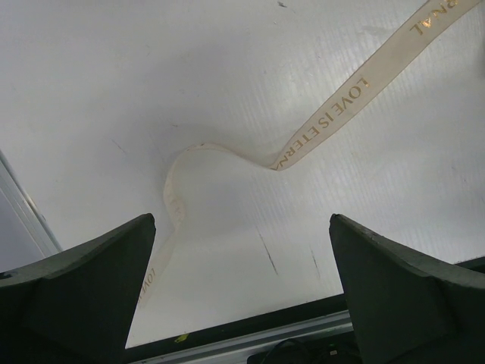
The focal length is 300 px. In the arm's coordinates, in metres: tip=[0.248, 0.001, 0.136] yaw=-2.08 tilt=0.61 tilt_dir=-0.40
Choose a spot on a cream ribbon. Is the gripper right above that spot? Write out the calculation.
Cream ribbon: pixel (436, 14)
Where the gripper would land: (253, 167)
Error right in the picture ≈ 0.134 m
Error up in the picture ≈ 0.118 m
Picture right, in the arm's axes = (cos(yaw), sin(yaw)) = (cos(-2.08), sin(-2.08)) = (-0.487, -0.873)
Picture up, in the arm's axes = (-sin(yaw), cos(yaw)) = (0.873, -0.487)
Move = error right * picture right + error up * picture up = 0.134 * (-0.487, -0.873) + 0.118 * (0.873, -0.487) = (0.038, -0.174) m
Target = tip + move = (0.248, 0.001) + (0.038, -0.174) = (0.286, -0.173) m
Distance to move = sqrt(0.038^2 + (-0.174)^2) = 0.178 m
Lined up (within 0.02 m)? 0.178 >= 0.02, so no
